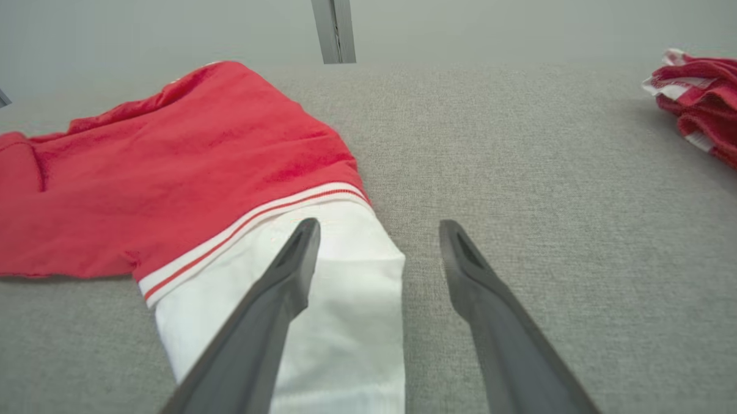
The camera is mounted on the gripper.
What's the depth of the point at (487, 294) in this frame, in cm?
approx. 7.7 centimeters
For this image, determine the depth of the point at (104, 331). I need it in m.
approx. 0.159 meters
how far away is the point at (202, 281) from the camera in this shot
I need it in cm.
approx. 14.1 centimeters
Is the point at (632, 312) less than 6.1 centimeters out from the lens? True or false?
false
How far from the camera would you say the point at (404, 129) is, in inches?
approx. 9.7 inches
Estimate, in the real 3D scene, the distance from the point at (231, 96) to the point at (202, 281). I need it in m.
approx. 0.188 meters
